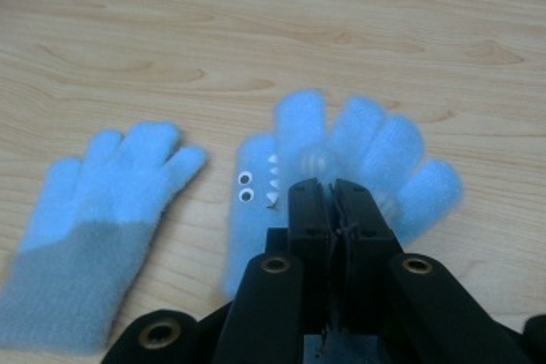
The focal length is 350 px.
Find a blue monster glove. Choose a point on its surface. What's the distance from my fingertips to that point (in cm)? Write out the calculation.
Where the fingertips would meet: pixel (318, 215), depth ≈ 11.2 cm
Blue monster glove: pixel (108, 192), depth ≈ 18.5 cm
Ahead = object depth - fingertip depth = 18.5 - 11.2 = 7.3 cm
Right of the fingertips ≈ -10.5 cm
Down from the fingertips ≈ -0.8 cm
Straight-line distance = √(ahead² + right² + down²) = √(7.3² + (-10.5)² + (-0.8)²) = 12.8 cm
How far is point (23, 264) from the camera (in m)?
0.166
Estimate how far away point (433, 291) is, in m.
0.065
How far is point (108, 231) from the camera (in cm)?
17.1
